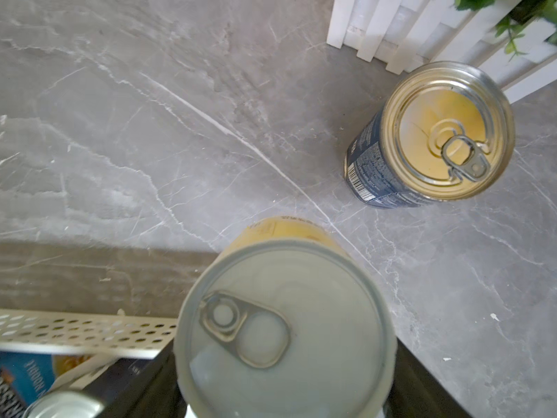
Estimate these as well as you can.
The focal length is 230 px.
Which of the two, the spot at (263, 378) or the spot at (149, 280), is further from the camera?
Answer: the spot at (149, 280)
From this vantage point, how far off is the spot at (485, 332)? A rough figure will do.
Answer: 26 centimeters
Tell me the distance from the viewpoint to the spot at (420, 289). A rough figure will do.
Answer: 26 centimeters
What's the depth of the spot at (498, 293) in this frame? A rough figure will do.
Answer: 26 centimeters
i need the depth for the spot at (109, 154)
A rough figure will do.
Answer: 27 centimeters
